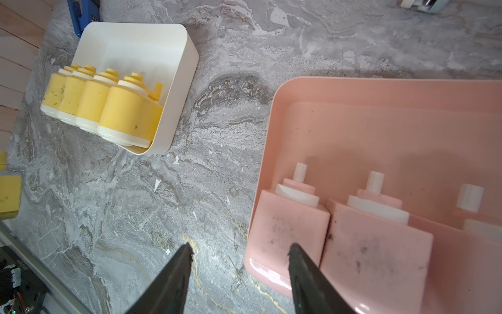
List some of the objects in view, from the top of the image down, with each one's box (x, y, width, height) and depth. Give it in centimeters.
1. white plastic bin: [73, 22, 125, 133]; 30.9 cm
2. yellow bottle: [40, 63, 41, 55]; 26.6 cm
3. yellow bottle: [57, 64, 39, 61]; 24.8 cm
4. yellow bottle: [75, 68, 44, 66]; 23.1 cm
5. yellow bottle: [98, 73, 65, 75]; 21.7 cm
6. pink plastic bin: [249, 77, 253, 153]; 16.9 cm
7. pink bottle: [244, 163, 86, 134]; 13.0 cm
8. pink bottle: [320, 172, 113, 142]; 10.7 cm

